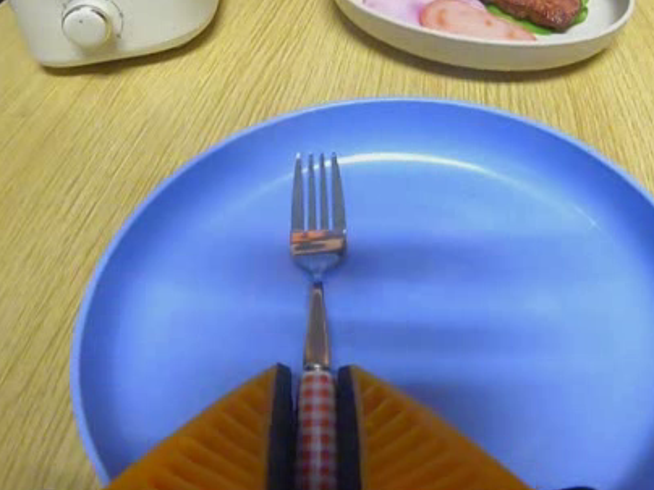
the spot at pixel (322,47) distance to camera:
283 mm
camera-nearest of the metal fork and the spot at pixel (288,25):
The metal fork
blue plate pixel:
(530,283)
